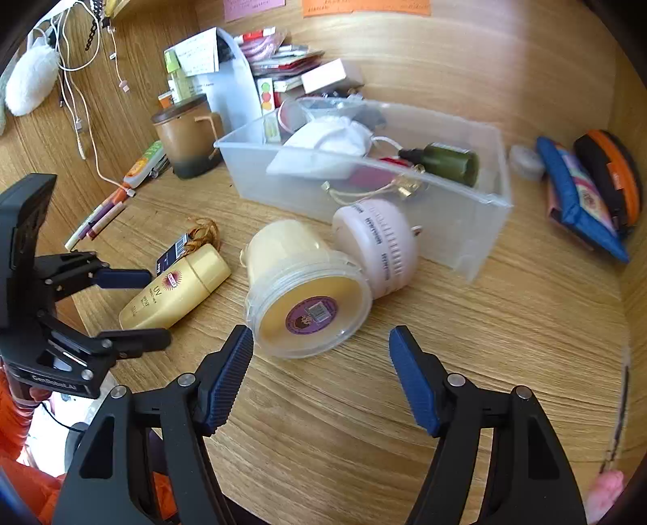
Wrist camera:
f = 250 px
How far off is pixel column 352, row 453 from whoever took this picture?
11.0 cm.

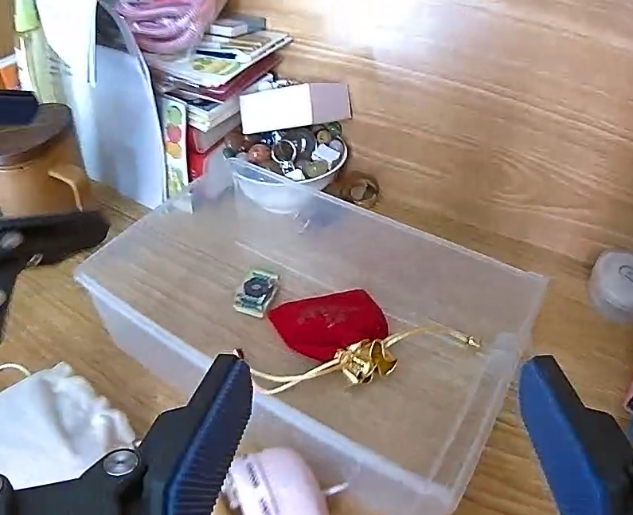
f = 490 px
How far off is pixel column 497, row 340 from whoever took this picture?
32.9 cm.

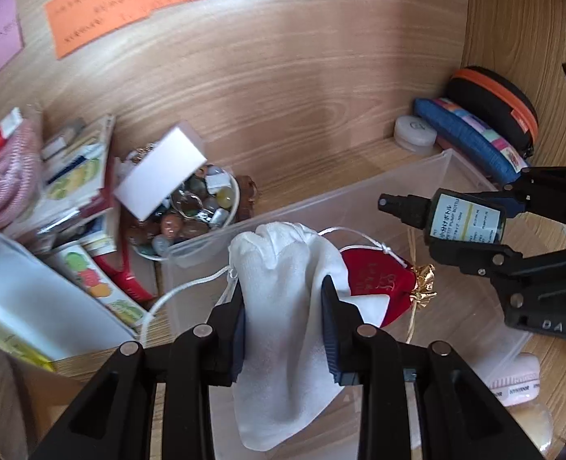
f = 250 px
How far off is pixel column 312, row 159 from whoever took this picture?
30.4 cm.

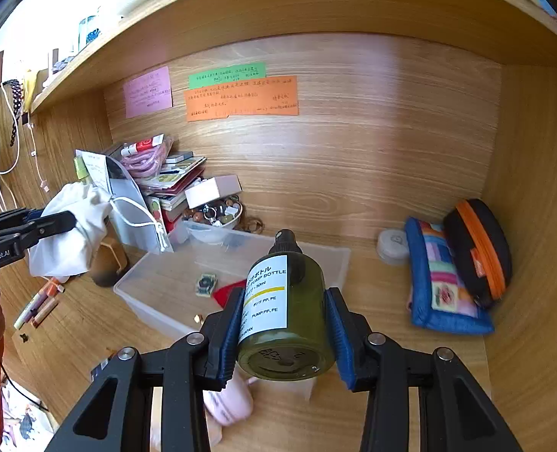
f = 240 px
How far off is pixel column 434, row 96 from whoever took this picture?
24.0 cm.

